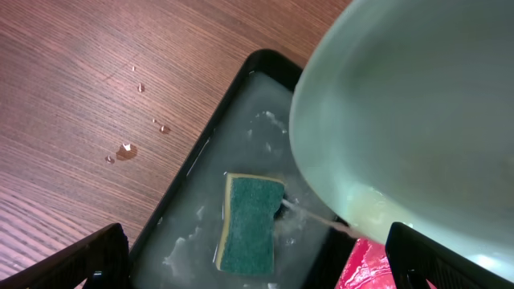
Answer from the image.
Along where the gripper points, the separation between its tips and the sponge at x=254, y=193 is 13 centimetres.
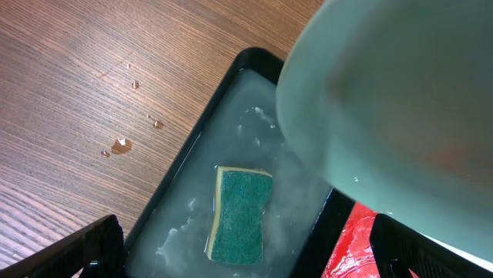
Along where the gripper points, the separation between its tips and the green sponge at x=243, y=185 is 13 centimetres.
